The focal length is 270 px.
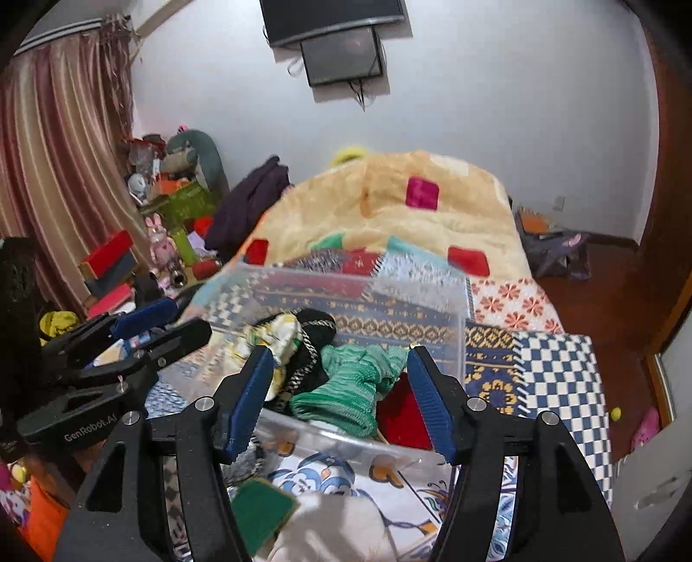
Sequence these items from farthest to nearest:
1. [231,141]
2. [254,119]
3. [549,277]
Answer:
[231,141]
[254,119]
[549,277]

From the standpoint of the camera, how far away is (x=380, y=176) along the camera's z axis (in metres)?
0.661

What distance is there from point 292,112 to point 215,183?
71.0 centimetres

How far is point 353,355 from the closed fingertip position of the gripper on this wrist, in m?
0.065

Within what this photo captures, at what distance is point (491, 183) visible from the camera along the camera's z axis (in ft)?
2.083

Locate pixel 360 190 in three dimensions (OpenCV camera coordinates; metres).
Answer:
(0.059, -0.254, 0.672)

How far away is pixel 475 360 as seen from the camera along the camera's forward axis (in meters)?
0.251

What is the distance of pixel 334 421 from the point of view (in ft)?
0.496

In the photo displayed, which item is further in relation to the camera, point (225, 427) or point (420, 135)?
point (420, 135)

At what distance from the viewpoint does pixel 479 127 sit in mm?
1089

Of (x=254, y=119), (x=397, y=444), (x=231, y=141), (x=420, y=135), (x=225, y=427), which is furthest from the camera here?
(x=231, y=141)

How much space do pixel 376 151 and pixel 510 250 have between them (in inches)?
42.97

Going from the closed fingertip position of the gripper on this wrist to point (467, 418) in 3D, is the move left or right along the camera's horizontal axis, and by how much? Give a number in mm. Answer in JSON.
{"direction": "right", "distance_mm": 40}

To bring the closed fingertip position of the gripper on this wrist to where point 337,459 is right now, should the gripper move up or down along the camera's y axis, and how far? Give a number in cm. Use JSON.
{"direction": "down", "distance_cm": 11.0}

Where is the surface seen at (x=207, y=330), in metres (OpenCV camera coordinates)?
(-0.078, 0.025, 0.144)

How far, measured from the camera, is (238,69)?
113.5 centimetres

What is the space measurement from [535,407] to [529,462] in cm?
20.4

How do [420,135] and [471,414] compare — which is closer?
[471,414]

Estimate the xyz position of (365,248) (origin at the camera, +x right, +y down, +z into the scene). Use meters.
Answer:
(0.051, -0.073, 0.505)

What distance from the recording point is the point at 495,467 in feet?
0.158

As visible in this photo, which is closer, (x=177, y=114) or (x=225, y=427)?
(x=225, y=427)

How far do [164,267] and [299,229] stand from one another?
0.754 meters

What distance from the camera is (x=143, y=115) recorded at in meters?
1.394

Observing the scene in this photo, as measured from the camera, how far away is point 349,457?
185 millimetres

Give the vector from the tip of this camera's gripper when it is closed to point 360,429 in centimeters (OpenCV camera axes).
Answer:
(1.2, 4.6, 1.1)

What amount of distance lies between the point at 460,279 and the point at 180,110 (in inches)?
81.22

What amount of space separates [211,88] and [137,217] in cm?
100.1
